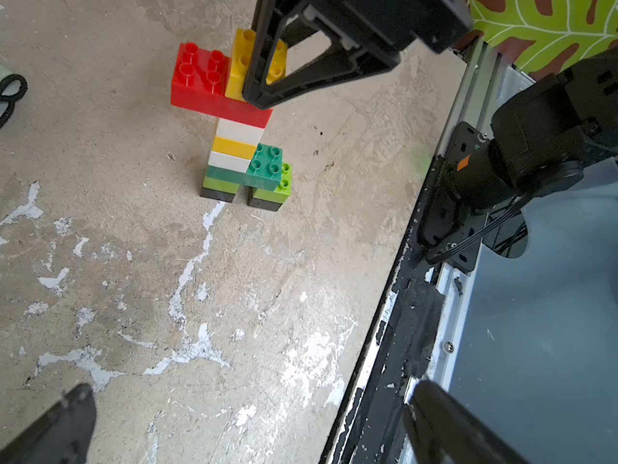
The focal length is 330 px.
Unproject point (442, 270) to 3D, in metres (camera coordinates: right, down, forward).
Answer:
(0.144, 0.039, 0.394)

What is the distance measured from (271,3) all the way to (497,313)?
0.396m

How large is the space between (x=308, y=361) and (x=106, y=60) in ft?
1.131

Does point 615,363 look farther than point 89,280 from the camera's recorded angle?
Yes

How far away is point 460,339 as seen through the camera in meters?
0.374

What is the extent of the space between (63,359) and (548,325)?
50.4cm

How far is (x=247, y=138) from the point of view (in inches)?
8.73

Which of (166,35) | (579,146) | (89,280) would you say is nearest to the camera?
(89,280)

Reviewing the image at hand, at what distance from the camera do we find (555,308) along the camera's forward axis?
44.9 cm

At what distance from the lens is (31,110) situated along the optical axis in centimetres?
25.9

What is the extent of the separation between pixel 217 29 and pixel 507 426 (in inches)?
20.06

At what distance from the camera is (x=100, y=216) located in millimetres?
259

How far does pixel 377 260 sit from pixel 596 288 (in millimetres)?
325

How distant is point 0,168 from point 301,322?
0.954ft

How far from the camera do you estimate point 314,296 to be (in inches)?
12.70

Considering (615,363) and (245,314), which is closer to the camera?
(245,314)

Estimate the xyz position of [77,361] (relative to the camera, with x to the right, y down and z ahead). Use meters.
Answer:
(-0.174, 0.092, 0.225)

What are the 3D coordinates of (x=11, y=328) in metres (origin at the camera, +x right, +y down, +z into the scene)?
(-0.219, 0.067, 0.212)

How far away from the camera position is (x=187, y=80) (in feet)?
0.599

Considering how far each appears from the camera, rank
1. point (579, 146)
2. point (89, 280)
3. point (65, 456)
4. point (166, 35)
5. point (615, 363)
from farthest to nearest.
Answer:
point (615, 363)
point (166, 35)
point (579, 146)
point (89, 280)
point (65, 456)

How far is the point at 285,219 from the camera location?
0.335m

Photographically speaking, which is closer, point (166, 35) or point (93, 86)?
point (93, 86)

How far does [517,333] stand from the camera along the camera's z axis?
0.410 meters
